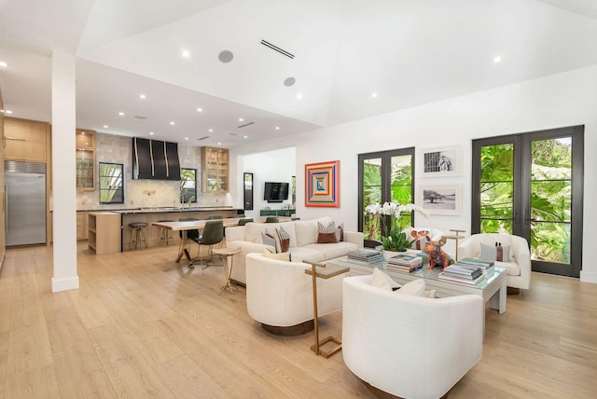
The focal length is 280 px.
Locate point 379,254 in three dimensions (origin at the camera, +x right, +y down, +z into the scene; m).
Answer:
(0.98, 0.67, 3.43)

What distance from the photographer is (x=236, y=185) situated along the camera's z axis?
1097 centimetres

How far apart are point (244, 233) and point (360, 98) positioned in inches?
154

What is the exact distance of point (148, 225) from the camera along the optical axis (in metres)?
7.30

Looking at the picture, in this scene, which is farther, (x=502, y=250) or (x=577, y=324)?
(x=502, y=250)

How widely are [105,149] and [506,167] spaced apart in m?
10.2

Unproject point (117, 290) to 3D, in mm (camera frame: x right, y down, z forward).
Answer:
(-2548, 1277, 3977)

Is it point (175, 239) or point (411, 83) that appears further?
point (175, 239)

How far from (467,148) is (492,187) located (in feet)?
2.75

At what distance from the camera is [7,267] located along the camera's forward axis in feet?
17.1

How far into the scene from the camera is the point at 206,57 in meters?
4.57

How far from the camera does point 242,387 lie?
6.48 feet

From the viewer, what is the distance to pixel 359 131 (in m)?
6.95

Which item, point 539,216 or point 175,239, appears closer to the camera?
point 539,216

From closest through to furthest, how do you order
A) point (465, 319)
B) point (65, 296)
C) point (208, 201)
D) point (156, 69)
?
point (465, 319) < point (65, 296) < point (156, 69) < point (208, 201)

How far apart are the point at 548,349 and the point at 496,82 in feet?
14.1

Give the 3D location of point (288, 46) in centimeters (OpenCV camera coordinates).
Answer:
(-17, -269, 496)

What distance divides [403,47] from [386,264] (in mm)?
3932

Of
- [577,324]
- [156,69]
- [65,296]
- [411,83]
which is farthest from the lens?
[411,83]

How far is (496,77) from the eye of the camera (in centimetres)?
482

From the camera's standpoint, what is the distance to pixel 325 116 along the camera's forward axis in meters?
7.24

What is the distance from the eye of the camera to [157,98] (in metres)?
5.36

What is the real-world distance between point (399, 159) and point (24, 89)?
24.4ft
